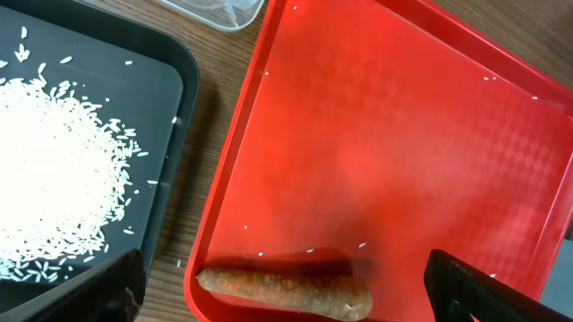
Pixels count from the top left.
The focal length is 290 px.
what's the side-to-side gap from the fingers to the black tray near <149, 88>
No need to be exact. 9 centimetres to the left
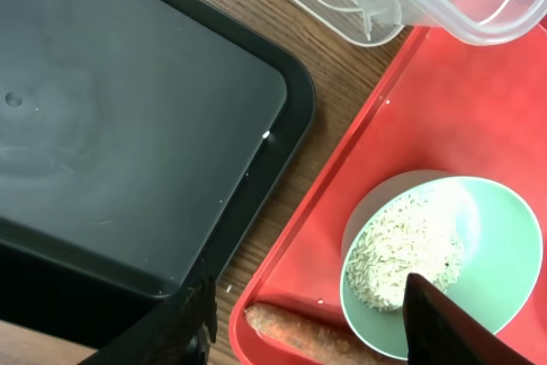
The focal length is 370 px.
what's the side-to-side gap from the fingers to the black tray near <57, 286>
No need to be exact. 16 centimetres to the left
